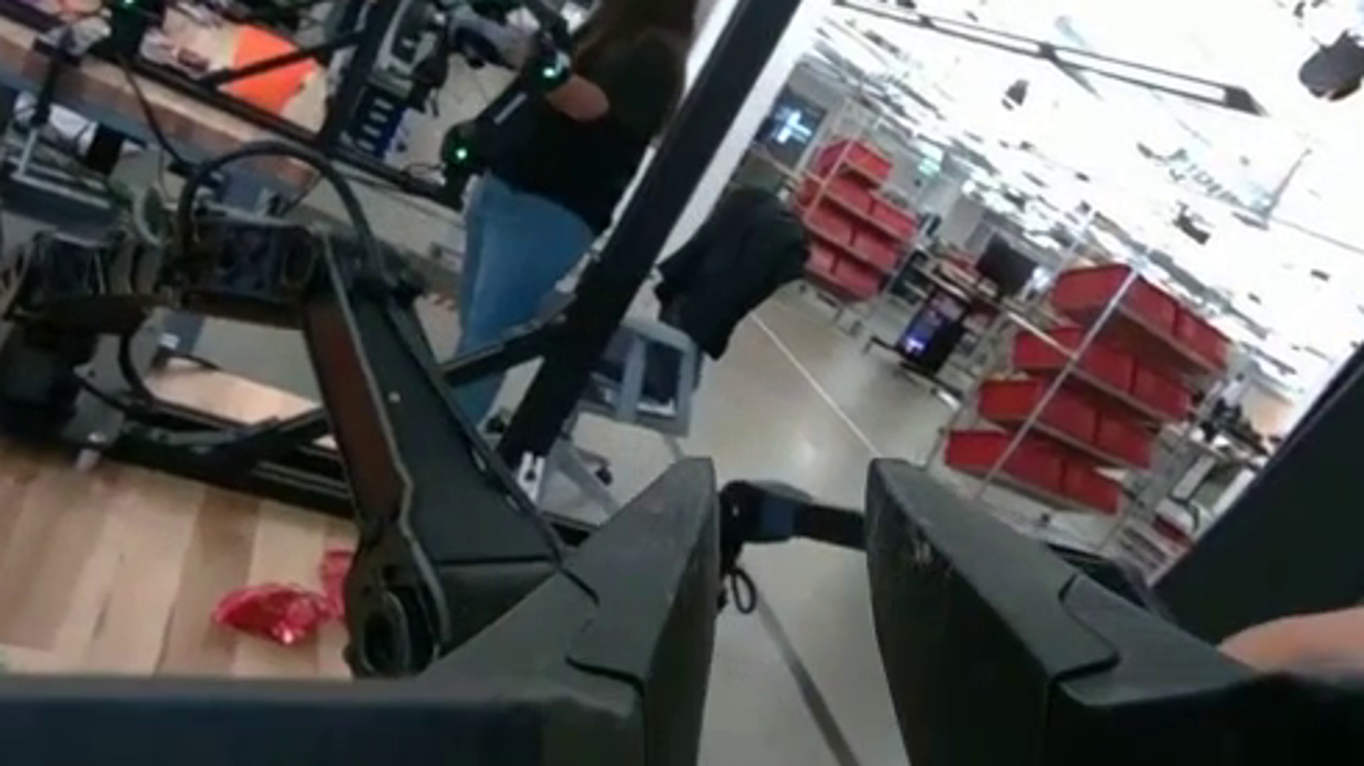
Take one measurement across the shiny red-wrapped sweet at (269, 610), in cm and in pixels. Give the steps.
Real span ≈ 6.7 cm
Edge pixels: (223, 599), (323, 624)
Span in the image = √((323 − 223)² + (624 − 599)²) = 103 px
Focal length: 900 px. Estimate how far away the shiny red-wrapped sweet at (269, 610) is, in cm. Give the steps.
Distance from the camera = focal length × real span ÷ span in the image = 900 × 6.7 ÷ 103 = 58.5 cm
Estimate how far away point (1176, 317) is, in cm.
437.9
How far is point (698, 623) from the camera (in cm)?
8.5
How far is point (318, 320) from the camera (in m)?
0.403
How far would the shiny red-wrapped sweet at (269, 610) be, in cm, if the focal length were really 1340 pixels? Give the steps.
Distance from the camera = focal length × real span ÷ span in the image = 1340 × 6.7 ÷ 103 = 87.2 cm
